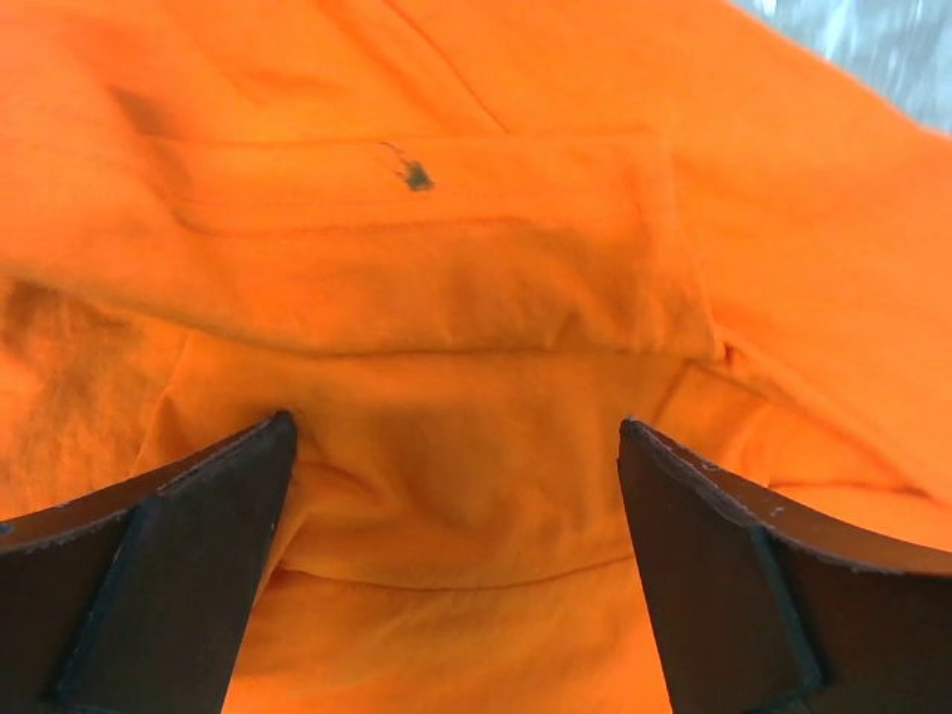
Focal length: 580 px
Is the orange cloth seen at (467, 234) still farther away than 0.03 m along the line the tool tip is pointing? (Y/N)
Y

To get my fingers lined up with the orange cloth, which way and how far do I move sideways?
right 0.004 m

